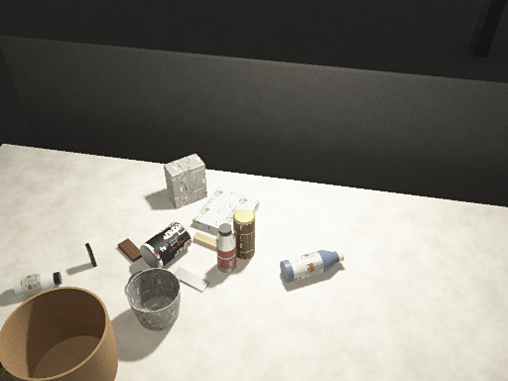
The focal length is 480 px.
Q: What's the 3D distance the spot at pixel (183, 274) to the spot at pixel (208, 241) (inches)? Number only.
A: 4.4
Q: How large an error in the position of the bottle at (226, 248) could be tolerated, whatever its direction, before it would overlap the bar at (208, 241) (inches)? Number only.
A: 1.0
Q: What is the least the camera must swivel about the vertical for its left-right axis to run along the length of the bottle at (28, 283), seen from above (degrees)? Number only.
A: 18
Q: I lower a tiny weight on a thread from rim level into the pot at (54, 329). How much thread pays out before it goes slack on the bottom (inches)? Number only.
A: 6.1
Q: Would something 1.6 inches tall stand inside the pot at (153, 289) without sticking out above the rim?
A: yes
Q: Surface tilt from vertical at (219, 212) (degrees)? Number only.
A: 90
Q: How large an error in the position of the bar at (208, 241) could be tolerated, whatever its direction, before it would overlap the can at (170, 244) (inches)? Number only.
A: 0.8
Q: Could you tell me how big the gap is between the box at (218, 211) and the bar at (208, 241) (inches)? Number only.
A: 1.0
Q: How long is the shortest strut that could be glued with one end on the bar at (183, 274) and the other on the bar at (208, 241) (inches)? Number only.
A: 3.6
